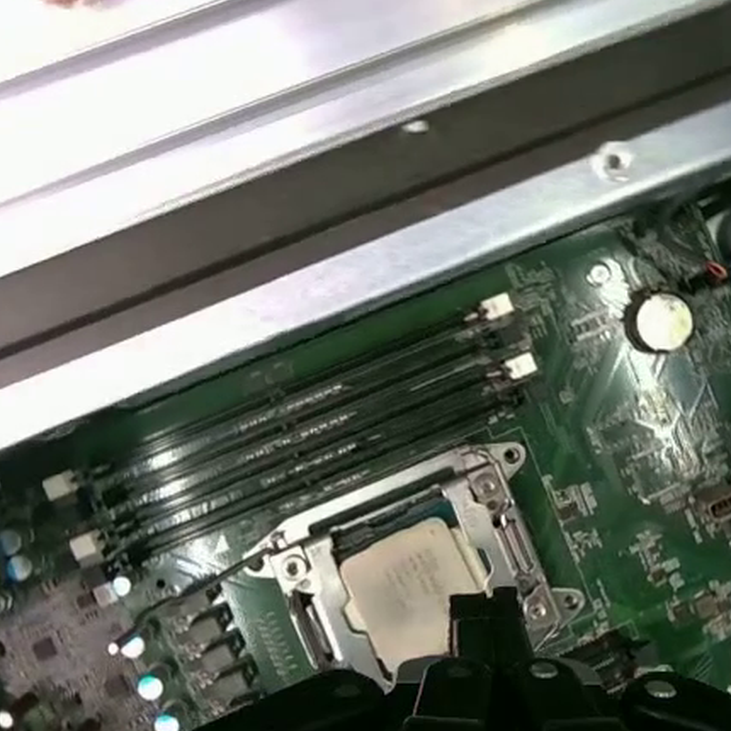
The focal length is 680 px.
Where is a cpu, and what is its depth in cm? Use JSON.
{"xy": [408, 582], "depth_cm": 22.3}
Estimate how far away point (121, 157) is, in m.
0.249
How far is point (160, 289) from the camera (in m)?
0.078
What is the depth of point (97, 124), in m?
0.248
